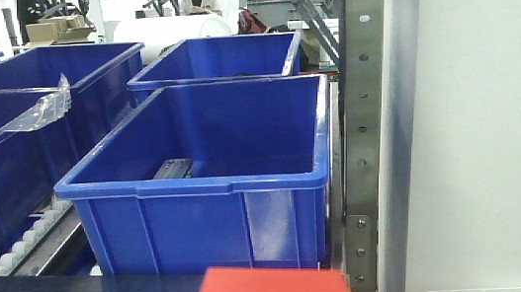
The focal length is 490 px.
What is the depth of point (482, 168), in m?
0.762
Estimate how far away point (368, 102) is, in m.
0.669
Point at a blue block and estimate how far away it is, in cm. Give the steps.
Location: (248, 209)
Edge pixels: (57, 184), (329, 170)
Size in the image = √((329 - 57)² + (184 - 170)²) = 272 px
True size ≈ 34.6 cm
Depth = focal length · true size / size in the image = 490 · 34.6 / 272 = 62.3 cm
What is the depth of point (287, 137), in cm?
100.4
